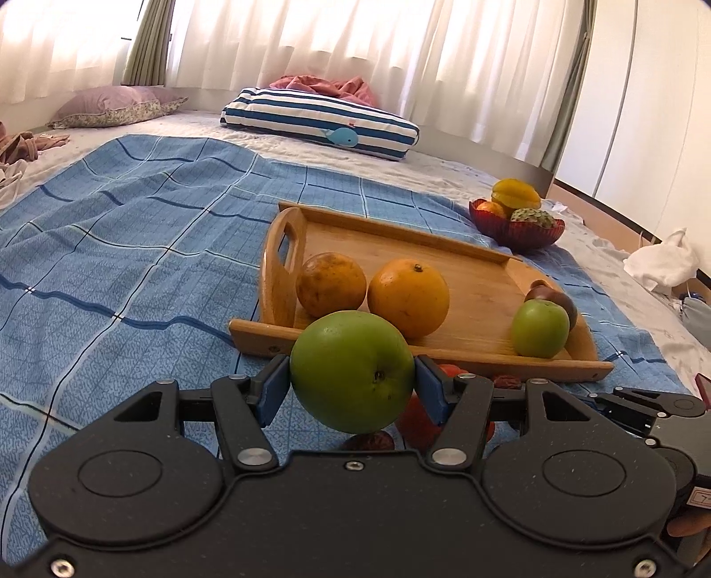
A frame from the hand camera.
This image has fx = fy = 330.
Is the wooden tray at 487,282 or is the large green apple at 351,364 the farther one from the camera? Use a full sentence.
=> Between the wooden tray at 487,282 and the large green apple at 351,364, the more distant from the lens is the wooden tray.
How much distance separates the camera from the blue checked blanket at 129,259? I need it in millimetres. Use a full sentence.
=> From the lens, the blue checked blanket at 129,259 is about 260 millimetres away.
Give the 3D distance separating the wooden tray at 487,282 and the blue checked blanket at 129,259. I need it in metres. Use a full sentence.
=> distance from the wooden tray at 487,282 to the blue checked blanket at 129,259 is roughly 0.412 metres
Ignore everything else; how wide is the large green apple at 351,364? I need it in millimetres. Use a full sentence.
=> The width across the large green apple at 351,364 works out to 52 millimetres.
